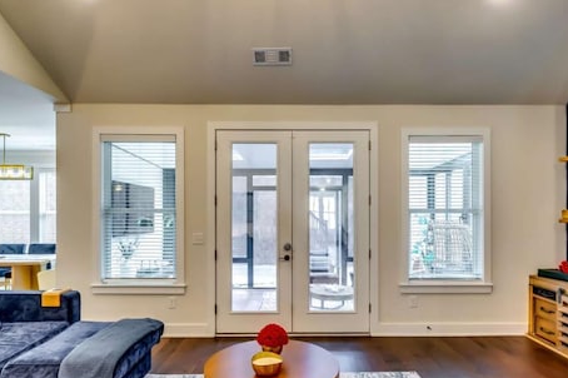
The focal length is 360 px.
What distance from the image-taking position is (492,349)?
3.49 meters

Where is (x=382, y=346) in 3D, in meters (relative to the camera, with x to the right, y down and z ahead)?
(1.04, 1.67, 3.64)

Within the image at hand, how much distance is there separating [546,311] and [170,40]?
15.5 ft

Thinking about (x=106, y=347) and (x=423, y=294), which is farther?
(x=423, y=294)

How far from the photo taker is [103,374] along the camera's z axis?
2.15 m

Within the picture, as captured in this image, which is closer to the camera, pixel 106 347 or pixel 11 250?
pixel 106 347

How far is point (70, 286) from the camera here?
4.04 m

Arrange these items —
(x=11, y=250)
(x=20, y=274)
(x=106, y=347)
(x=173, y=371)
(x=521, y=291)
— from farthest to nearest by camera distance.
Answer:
(x=11, y=250), (x=20, y=274), (x=521, y=291), (x=173, y=371), (x=106, y=347)

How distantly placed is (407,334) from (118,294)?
10.9ft

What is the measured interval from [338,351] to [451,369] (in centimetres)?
105

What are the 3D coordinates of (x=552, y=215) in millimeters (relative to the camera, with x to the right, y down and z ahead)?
(3082, 318, 4004)

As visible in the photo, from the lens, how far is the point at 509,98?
13.2 feet

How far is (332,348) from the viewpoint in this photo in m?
3.57

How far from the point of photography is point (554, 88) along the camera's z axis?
153 inches

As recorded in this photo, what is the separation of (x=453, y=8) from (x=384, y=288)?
2844 millimetres

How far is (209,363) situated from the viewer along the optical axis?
223 cm

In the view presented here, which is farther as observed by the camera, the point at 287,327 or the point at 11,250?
the point at 11,250

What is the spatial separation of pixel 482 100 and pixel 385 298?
8.20ft

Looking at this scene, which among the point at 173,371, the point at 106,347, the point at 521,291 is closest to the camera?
the point at 106,347

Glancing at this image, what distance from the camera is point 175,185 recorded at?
4.11 m

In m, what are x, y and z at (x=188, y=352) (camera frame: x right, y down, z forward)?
(-0.97, 1.66, 3.52)

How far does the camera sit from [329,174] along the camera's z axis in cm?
411

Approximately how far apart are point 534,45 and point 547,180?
1534 millimetres
